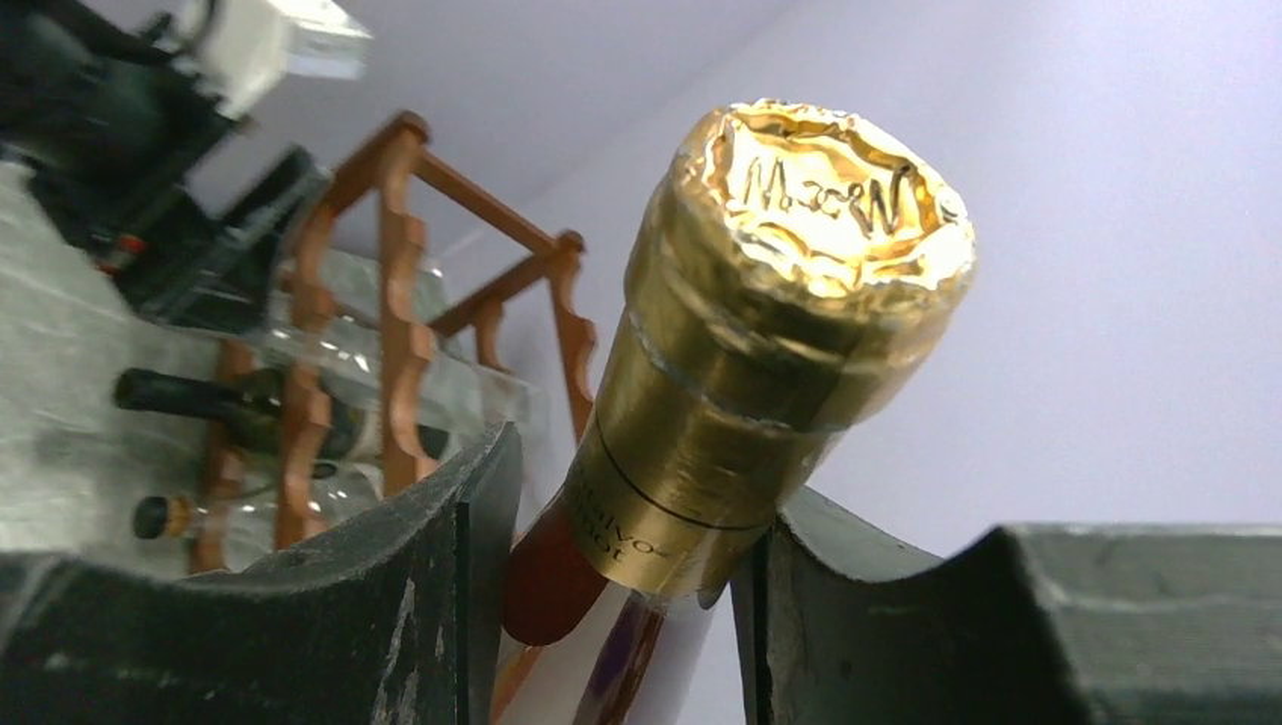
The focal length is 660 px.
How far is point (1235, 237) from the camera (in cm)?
50.7
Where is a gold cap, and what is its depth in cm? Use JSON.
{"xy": [770, 346], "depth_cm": 7.1}
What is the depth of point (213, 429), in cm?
52.2
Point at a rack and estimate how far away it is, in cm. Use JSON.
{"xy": [399, 302], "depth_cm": 44.8}
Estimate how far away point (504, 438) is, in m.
0.131
